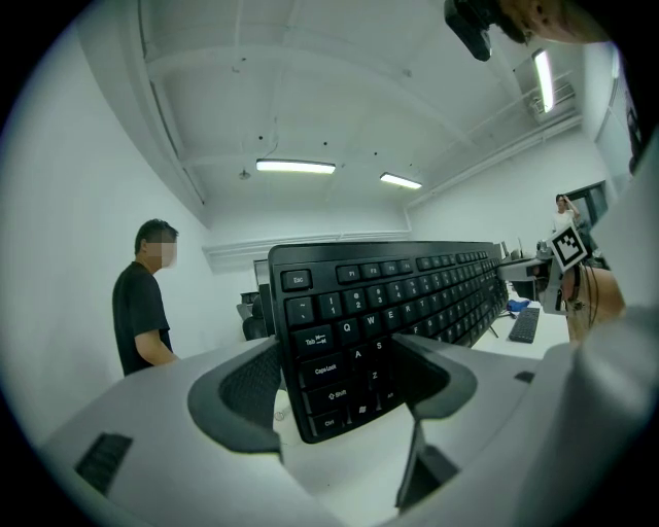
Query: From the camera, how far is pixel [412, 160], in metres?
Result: 2.837 m.
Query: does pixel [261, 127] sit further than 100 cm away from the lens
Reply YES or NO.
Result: YES
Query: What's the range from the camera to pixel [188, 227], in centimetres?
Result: I'd estimate 181.4 cm.
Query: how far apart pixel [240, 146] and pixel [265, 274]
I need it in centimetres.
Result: Around 254.2 cm, point to point.
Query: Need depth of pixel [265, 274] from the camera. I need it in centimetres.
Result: It's about 331.4 cm away.
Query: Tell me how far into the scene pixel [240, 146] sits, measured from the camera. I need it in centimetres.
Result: 187.1 cm from the camera.
